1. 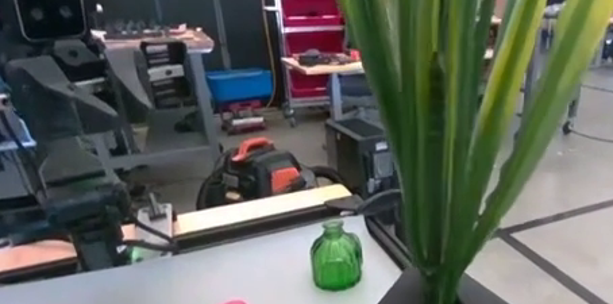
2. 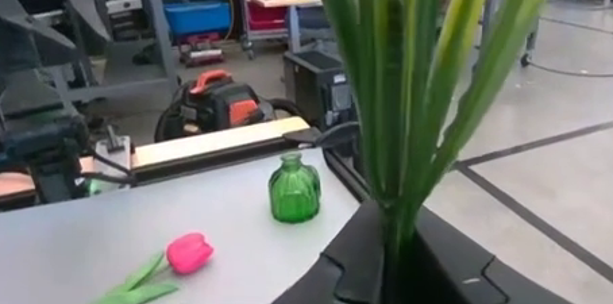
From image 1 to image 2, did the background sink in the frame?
No.
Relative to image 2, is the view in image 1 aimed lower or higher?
Higher.
